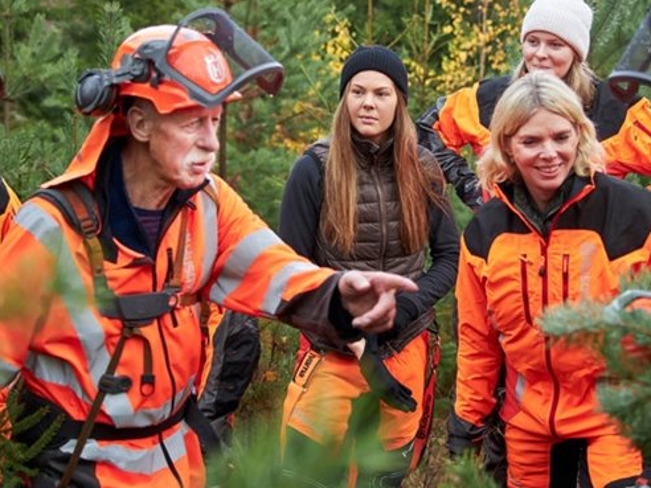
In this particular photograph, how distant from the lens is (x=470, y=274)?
501 centimetres

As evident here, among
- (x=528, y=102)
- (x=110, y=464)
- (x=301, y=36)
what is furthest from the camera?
(x=301, y=36)

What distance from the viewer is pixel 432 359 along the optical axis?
249 inches

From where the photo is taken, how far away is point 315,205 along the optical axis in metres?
6.07

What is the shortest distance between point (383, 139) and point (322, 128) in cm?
523

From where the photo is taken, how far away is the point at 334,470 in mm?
1659

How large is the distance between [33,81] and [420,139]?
3.78m

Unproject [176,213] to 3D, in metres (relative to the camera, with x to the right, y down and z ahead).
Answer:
(-0.44, -0.09, 3.84)

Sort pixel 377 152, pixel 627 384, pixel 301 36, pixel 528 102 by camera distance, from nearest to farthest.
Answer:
pixel 627 384, pixel 528 102, pixel 377 152, pixel 301 36

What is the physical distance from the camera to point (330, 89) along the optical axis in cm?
1026

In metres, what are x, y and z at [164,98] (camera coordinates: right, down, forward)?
(-0.45, -0.41, 3.66)

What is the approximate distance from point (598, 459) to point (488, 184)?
1126mm

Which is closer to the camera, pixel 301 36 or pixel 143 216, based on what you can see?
pixel 143 216

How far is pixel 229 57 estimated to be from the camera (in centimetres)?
397

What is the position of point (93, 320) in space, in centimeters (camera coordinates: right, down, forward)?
(-64, 21, 360)

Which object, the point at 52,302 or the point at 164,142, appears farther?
the point at 164,142

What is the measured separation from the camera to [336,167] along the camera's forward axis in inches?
238

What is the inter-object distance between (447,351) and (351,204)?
3.42 m

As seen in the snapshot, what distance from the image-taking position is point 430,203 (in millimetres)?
6285

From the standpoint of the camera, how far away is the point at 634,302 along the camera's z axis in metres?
2.76

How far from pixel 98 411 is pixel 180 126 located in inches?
33.0

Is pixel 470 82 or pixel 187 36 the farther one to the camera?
pixel 470 82

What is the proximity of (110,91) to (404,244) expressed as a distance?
260 cm
